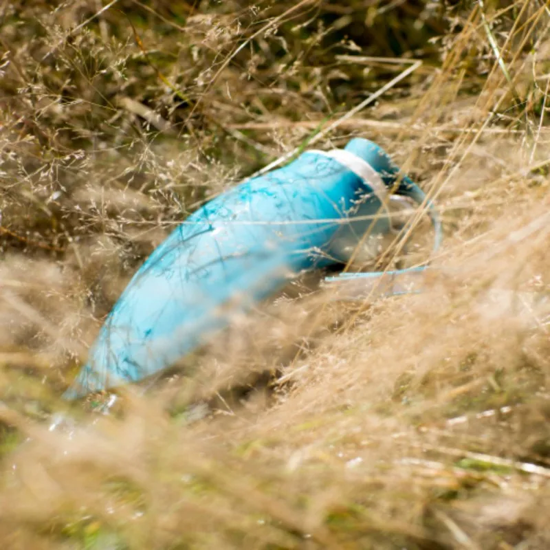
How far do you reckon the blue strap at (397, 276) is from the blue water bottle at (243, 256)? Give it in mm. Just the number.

88

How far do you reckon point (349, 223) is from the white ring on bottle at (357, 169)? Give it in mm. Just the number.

33

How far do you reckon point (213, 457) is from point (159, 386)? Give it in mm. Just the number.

106

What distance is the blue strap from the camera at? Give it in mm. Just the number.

517

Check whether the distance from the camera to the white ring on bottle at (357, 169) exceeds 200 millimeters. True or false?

true

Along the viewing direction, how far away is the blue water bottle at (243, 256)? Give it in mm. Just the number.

524

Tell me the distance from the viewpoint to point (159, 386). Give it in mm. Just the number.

522

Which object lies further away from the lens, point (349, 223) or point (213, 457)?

point (349, 223)

